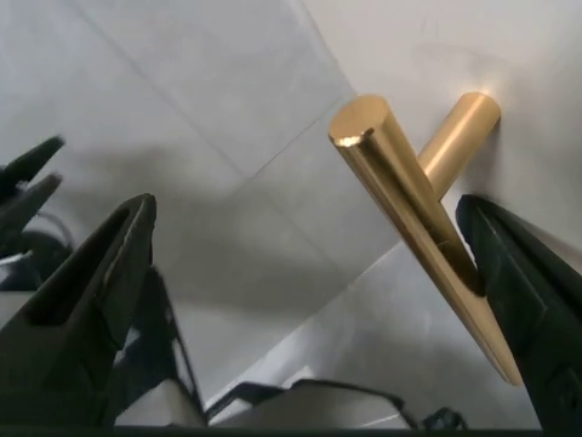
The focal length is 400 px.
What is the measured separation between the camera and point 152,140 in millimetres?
559

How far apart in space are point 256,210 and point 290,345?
403mm

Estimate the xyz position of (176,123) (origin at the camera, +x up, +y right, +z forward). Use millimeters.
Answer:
(135, -163, 556)

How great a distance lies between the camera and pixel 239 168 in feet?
2.086

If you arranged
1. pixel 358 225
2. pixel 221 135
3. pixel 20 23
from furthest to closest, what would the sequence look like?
pixel 358 225 > pixel 221 135 > pixel 20 23

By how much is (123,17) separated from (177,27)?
0.063 metres

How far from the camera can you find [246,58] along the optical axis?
1.762ft

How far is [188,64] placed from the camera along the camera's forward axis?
0.517 metres

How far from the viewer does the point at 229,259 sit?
742 millimetres

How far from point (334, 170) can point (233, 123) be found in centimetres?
20.7

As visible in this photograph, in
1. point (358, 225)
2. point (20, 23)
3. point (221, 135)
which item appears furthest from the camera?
point (358, 225)

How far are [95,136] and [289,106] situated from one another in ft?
0.915

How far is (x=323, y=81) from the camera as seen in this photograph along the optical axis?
596mm

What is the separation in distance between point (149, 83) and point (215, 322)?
1.677 ft

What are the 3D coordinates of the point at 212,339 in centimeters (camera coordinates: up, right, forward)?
(-26.5, -17.2, 86.6)

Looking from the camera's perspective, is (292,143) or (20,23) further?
(292,143)

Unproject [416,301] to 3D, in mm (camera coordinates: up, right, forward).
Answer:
(-170, 255, 820)

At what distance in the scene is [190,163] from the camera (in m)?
0.602

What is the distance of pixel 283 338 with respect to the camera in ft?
3.112

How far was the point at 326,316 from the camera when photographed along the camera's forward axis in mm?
922

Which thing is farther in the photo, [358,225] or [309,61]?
[358,225]

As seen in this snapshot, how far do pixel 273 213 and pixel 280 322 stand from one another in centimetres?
31.1

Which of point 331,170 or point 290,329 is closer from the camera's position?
point 331,170
